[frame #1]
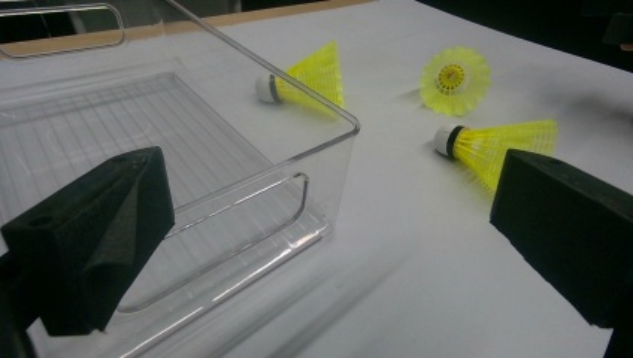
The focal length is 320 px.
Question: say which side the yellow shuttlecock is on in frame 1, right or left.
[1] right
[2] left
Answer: 1

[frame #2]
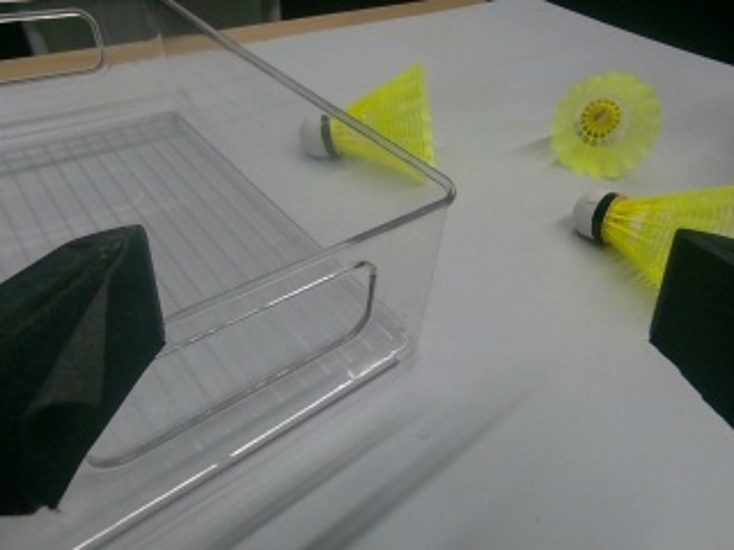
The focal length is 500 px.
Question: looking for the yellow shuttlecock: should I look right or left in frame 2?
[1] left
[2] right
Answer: 2

